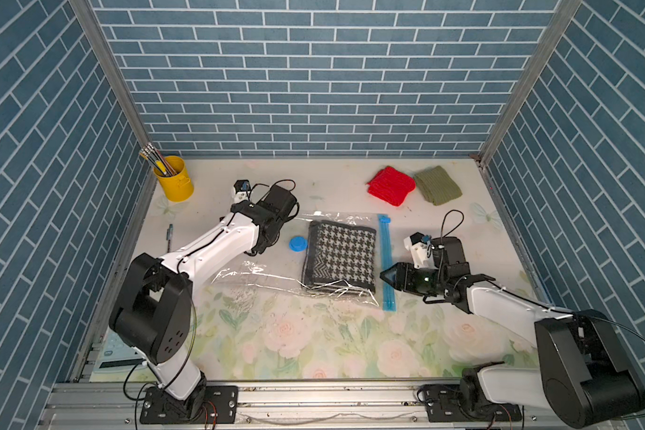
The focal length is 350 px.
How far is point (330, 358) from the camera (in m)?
0.819
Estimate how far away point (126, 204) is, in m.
1.096
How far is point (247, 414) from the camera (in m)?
0.741
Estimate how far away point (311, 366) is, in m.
0.802
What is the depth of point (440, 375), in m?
0.796
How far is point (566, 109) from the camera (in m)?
0.888
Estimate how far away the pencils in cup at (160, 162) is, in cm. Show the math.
Real span ≈ 11.6 cm
Edge pixels: (145, 147), (174, 176)
Apparent span = √((174 − 145)² + (176 − 147)²) = 41 px
Distance from the camera = focal length × real span / apparent span = 350 × 11.6 / 41 = 99.0 cm
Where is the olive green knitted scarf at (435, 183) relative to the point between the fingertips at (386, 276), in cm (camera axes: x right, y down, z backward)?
20.0, -24.5, -19.4
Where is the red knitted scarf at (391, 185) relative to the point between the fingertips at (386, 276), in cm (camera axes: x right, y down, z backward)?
6.1, -23.9, -19.4
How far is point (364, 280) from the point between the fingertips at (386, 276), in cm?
6.1
